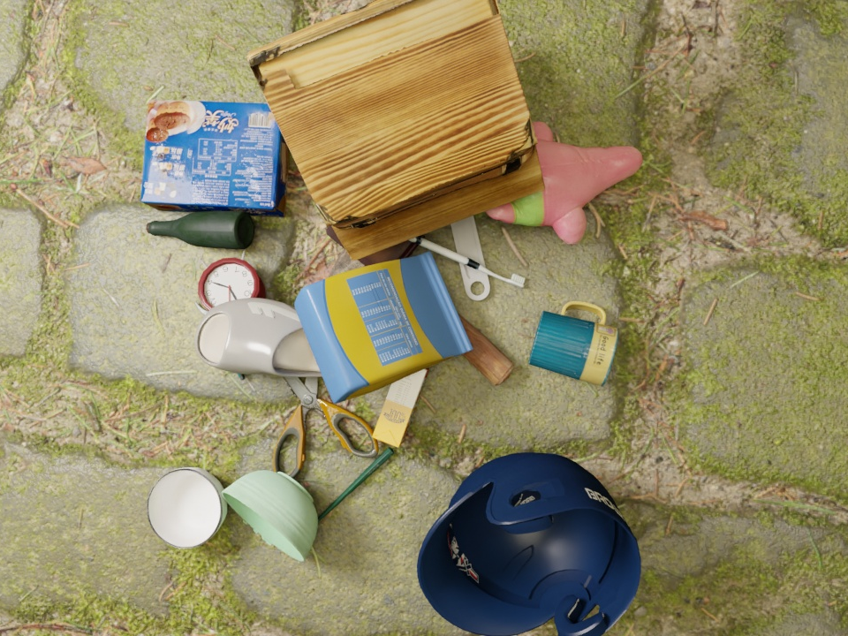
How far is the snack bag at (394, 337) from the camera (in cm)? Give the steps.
Endpoints: (311, 351), (449, 294)
Actual size: about 20.2 cm
Apparent size = sqrt((449 - 311)^2 + (351 - 294)^2) = 149 px
Focal length: about 810 px
Depth = focal length * actual size / apparent size = 810 * 20.2 / 149 = 109.8 cm
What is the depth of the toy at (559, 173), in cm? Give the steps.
Endpoints: (619, 146), (568, 244)
Actual size: about 15.3 cm
Apparent size = sqrt((619 - 568)^2 + (244 - 146)^2) = 110 px
Depth = focal length * actual size / apparent size = 810 * 15.3 / 110 = 112.7 cm
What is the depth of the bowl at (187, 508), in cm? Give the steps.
Endpoints: (187, 467), (187, 548)
Actual size: about 11.9 cm
Apparent size = 548 - 467 = 81 px
Depth = focal length * actual size / apparent size = 810 * 11.9 / 81 = 119.0 cm
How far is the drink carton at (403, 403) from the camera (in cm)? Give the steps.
Endpoints: (421, 369), (392, 447)
Actual size: about 11.9 cm
Apparent size = sqrt((421 - 392)^2 + (447 - 369)^2) = 83 px
Depth = focal length * actual size / apparent size = 810 * 11.9 / 83 = 116.1 cm
